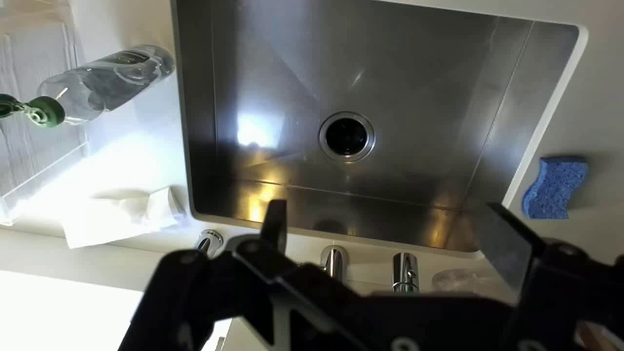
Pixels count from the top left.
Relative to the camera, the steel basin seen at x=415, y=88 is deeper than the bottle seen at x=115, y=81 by eleven inches.
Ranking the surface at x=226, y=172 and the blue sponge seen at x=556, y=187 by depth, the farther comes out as the surface at x=226, y=172.
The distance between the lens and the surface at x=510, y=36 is twenty-five inches.
